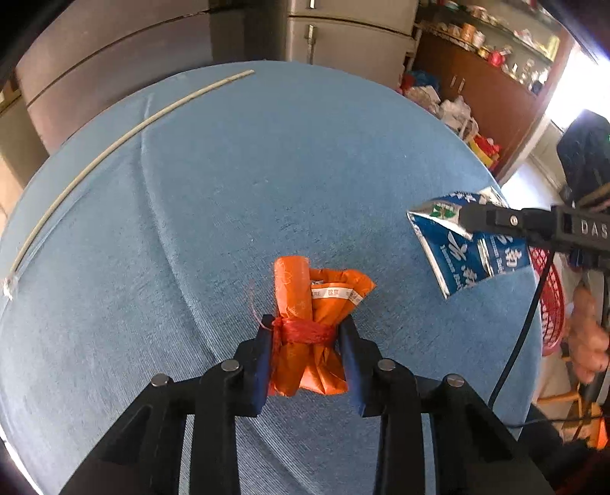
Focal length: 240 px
> what depth is pixel x=437, y=133 at
Report lengths in metres. Format: JSON
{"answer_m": 0.274}
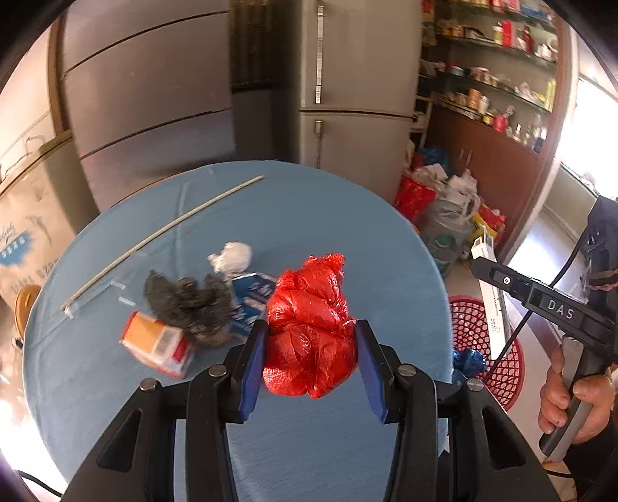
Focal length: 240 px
> what depth is pixel x=218, y=209 at
Report lengths in metres. Format: JSON
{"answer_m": 0.464}
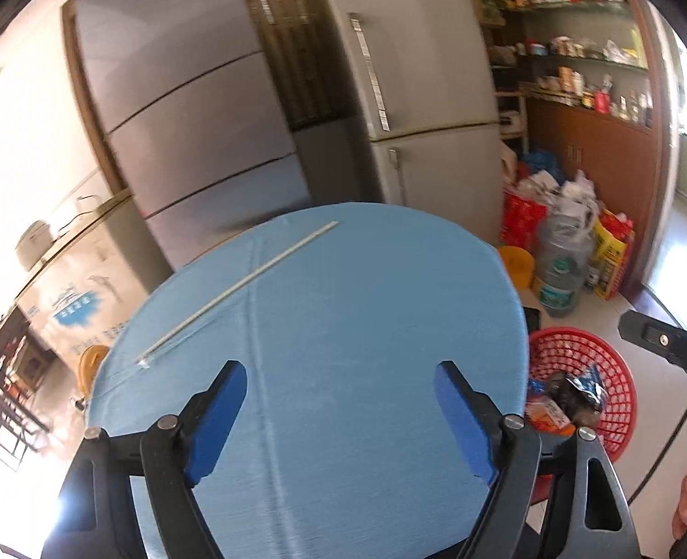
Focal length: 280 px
> what depth is pixel x=256, y=88 at
Report lengths in metres. Format: JSON
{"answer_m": 0.650}
